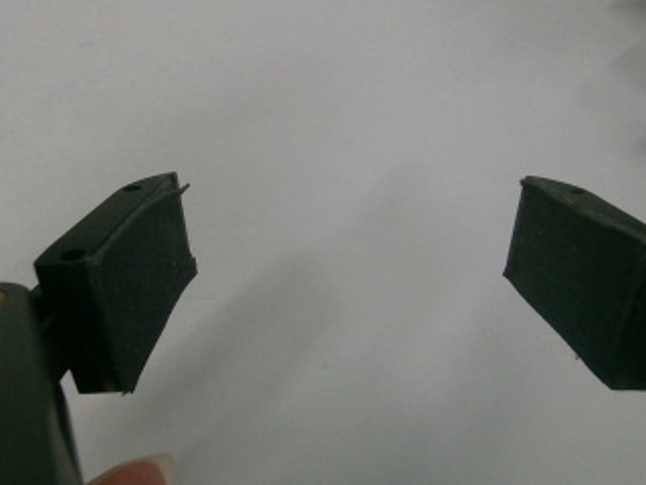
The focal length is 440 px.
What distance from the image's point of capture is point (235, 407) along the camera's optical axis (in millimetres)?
126

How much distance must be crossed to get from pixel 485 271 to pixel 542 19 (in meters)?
0.141

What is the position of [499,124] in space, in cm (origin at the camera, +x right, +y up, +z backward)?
(7.4, 4.9, -18.2)

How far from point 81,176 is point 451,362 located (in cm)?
13.7

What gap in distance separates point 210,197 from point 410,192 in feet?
0.237

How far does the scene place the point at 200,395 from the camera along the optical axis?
12.6 cm

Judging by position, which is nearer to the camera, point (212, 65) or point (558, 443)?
point (558, 443)

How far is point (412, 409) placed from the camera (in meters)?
0.133

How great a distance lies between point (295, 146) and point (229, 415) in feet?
0.312

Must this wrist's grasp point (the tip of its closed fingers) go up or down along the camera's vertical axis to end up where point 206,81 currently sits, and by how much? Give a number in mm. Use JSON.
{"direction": "up", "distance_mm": 58}

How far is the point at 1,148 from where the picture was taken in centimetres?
14.8

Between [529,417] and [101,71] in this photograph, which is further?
[101,71]

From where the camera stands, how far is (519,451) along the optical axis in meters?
0.132

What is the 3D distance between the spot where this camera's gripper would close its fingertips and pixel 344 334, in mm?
46

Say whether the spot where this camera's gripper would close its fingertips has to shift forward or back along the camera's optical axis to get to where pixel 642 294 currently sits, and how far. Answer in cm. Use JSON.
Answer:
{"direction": "back", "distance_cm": 3.6}

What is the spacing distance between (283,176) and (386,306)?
5.8 cm

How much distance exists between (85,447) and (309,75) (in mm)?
149

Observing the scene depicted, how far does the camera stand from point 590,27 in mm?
214

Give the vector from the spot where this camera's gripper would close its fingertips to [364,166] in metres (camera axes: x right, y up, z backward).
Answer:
(0.010, 0.024, -0.057)

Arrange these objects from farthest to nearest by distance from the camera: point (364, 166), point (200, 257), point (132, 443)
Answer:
point (364, 166)
point (200, 257)
point (132, 443)

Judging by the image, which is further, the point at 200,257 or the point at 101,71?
the point at 101,71

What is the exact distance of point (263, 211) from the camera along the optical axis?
0.152 m

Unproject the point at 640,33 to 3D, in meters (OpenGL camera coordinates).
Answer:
(0.160, 0.105, -0.217)

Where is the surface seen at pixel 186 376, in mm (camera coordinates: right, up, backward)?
(-40, -39, -128)

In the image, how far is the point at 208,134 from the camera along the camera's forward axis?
0.161 metres

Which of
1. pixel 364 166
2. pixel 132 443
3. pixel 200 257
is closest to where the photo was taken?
pixel 132 443

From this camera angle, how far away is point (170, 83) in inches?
6.58
